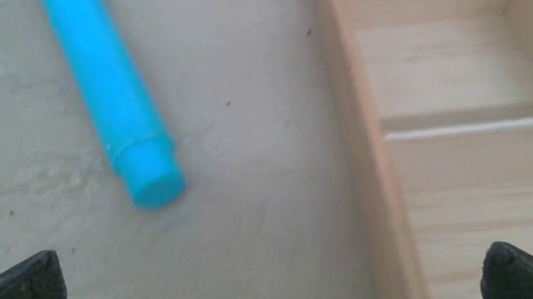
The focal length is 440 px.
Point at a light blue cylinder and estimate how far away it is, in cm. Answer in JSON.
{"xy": [96, 65], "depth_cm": 22.5}
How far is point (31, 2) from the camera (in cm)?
30.6
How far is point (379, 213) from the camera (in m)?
0.159
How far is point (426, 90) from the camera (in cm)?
23.5
